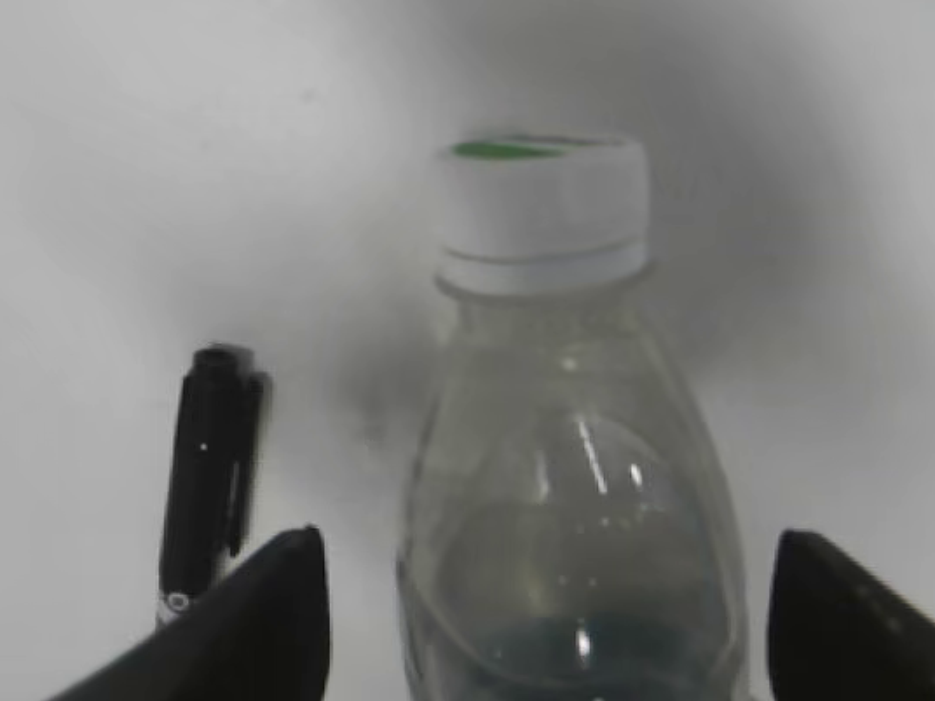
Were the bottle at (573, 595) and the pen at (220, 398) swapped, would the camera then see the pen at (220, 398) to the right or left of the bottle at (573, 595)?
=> Right
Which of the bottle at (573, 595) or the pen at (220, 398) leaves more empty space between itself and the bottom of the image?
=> The pen
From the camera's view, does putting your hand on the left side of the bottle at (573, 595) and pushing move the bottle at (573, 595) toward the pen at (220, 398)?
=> No
